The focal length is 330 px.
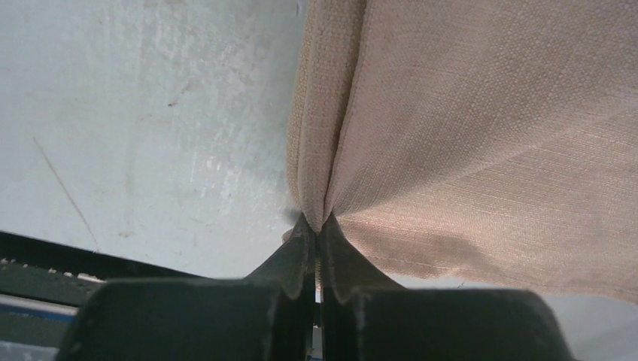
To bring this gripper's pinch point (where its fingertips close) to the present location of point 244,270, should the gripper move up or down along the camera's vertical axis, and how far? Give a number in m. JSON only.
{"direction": "down", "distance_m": 0.036}

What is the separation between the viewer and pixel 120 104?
0.12 m

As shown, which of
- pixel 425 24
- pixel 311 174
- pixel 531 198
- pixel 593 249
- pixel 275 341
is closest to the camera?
pixel 275 341

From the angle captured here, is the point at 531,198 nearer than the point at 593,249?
Yes

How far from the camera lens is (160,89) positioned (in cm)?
11.4

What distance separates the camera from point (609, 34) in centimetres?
9.9

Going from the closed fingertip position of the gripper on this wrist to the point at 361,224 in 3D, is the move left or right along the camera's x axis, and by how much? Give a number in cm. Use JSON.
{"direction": "right", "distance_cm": 2.1}

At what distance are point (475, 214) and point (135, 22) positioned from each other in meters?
0.15

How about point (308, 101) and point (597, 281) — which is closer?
point (308, 101)

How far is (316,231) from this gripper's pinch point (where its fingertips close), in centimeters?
3.3

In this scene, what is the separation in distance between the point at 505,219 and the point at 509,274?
0.05 meters

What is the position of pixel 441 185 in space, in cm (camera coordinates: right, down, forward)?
(5.2, 0.2, 14.0)

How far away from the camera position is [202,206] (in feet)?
0.51

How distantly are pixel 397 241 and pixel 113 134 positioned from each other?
0.14 m

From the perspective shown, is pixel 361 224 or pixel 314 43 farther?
pixel 361 224

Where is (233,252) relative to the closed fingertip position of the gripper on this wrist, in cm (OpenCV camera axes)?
(-4.7, 2.2, 2.9)

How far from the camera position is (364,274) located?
7.9 centimetres

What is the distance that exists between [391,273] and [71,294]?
201mm

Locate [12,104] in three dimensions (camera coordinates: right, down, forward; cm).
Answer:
(-11.3, -2.8, 11.7)

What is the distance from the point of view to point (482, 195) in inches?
5.76

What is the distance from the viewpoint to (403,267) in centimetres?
17.6

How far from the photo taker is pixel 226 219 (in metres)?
0.16

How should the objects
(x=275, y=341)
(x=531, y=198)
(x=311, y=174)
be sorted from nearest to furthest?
(x=275, y=341), (x=311, y=174), (x=531, y=198)

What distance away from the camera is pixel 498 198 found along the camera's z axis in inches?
5.79

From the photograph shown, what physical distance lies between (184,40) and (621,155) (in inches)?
6.81

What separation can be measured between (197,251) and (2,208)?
0.09 metres

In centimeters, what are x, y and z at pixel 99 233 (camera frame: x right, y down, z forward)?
(-11.5, 2.7, 16.7)
